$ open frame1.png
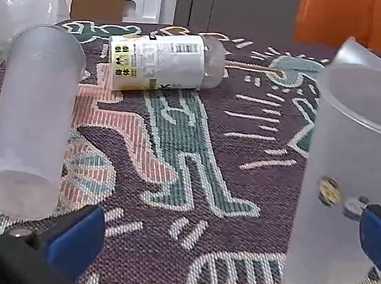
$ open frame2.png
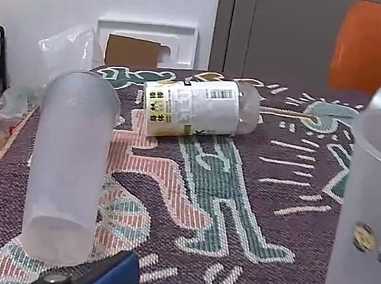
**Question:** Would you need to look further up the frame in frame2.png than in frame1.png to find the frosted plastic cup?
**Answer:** no

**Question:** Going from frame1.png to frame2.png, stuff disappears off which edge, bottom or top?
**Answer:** bottom

